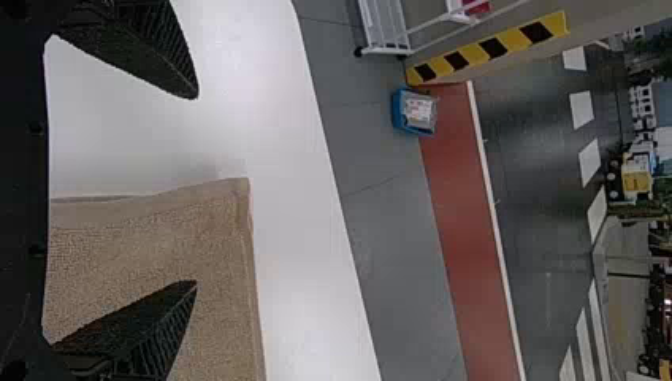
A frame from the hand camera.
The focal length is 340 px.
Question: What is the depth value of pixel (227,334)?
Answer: Approximately 11.2 in

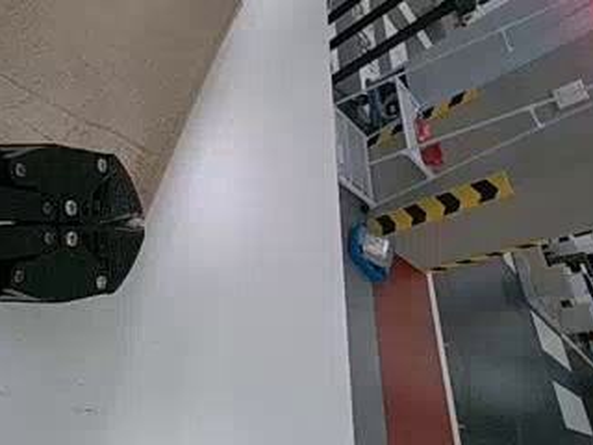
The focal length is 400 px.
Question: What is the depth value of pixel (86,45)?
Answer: Approximately 11.4 in

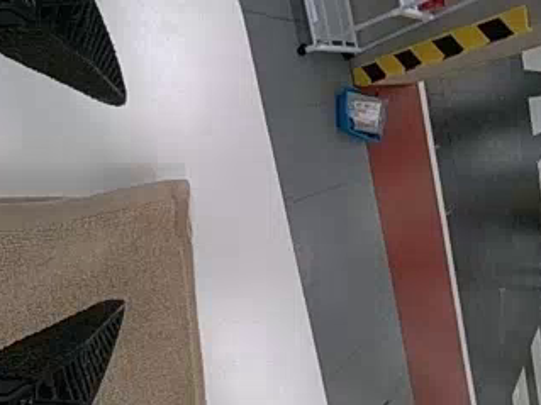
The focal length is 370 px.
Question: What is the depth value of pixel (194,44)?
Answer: Approximately 13.0 in

